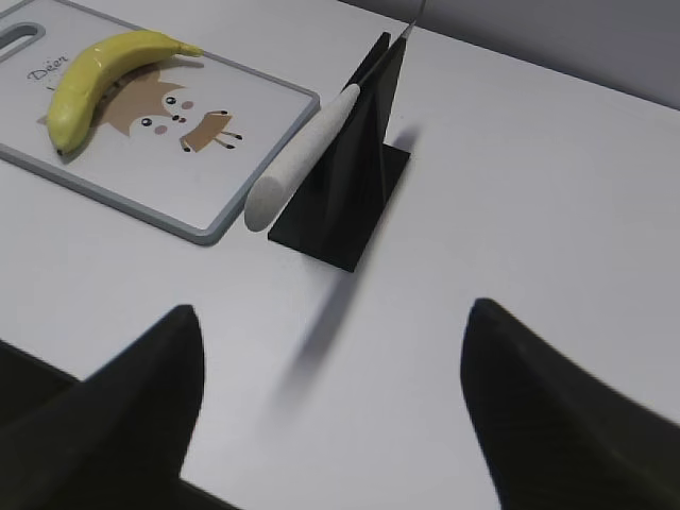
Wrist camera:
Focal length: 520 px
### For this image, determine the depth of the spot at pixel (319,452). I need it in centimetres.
32.9

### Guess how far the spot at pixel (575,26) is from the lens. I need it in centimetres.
60.5

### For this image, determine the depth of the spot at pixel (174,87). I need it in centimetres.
52.2

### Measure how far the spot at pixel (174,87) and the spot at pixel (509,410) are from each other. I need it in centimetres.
50.2

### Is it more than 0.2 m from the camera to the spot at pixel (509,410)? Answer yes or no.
No.

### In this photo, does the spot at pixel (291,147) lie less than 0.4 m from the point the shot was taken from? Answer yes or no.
Yes.

